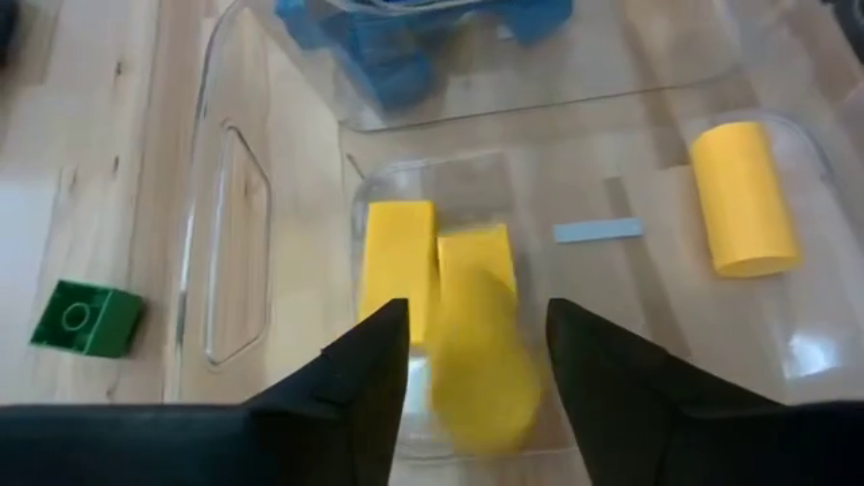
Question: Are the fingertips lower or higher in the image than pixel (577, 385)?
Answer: higher

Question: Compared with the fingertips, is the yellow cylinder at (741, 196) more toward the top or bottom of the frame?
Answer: top

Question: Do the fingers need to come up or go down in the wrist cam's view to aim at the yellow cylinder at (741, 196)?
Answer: up

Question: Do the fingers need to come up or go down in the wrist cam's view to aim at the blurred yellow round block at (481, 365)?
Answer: down

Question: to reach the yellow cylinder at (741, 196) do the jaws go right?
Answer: yes

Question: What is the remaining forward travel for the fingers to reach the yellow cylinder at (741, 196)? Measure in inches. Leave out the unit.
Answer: 3.3

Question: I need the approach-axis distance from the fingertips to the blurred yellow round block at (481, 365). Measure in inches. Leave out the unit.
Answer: 1.7

